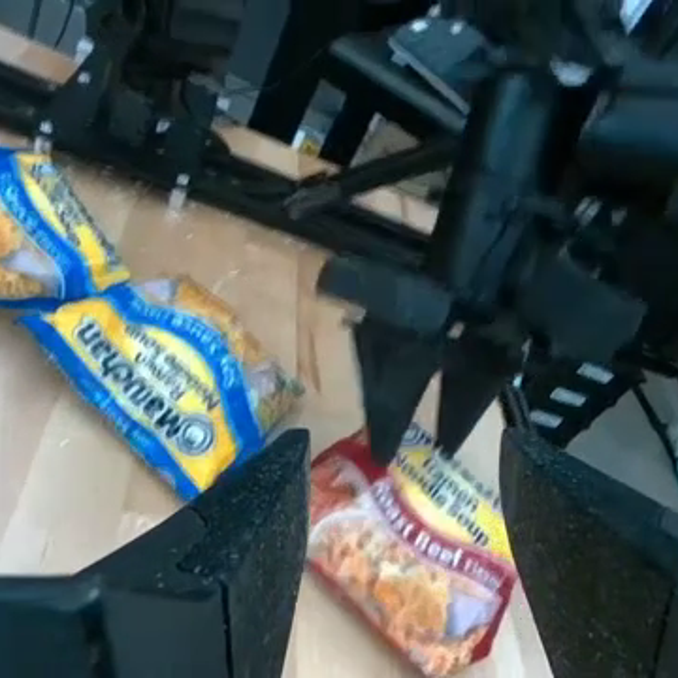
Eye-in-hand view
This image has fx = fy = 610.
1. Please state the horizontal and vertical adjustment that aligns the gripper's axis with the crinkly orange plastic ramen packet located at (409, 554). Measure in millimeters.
23 millimeters to the right / 161 millimeters down
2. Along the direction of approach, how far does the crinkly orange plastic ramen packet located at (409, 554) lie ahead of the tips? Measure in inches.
6.8 inches
